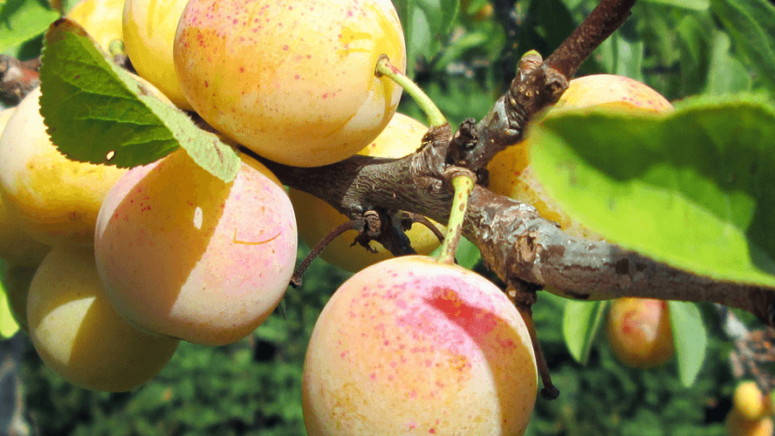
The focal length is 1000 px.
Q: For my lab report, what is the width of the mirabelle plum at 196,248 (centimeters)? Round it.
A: 3
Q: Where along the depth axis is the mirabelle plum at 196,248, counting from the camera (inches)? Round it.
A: 6
